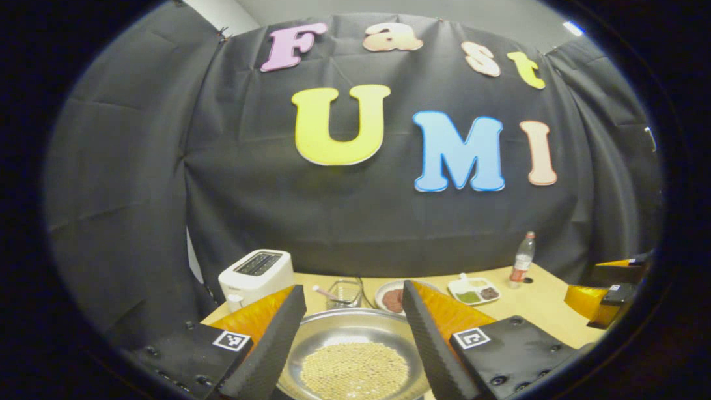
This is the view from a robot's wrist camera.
Prompt: I'd like to know the distance between the spot at (389, 135) and the spot at (320, 153). Report lengths in cm. Tell me briefly.
Response: Close to 23.9 centimetres.

Prompt: Guess how far the spot at (292, 185) is from the lens. Report lengths in cm. Tell me briefly.
Response: Roughly 68.6 centimetres from the viewpoint.

Prompt: depth of the spot at (301, 216)
Report lengths in cm. Tell me briefly.
Response: Close to 70.4 centimetres.

Prompt: I need to know if the spot at (389, 135) is closer than 90 centimetres to the camera.
Response: Yes

Prompt: What's the distance to the spot at (320, 153) from the camera position? Report lengths in cm. Tell me briefly.
Response: Maybe 67.0 centimetres.

Prompt: Give me the direct distance from the spot at (413, 209) to the spot at (301, 216). Report lengths in cm. Tell me briefly.
Response: Around 38.7 centimetres.

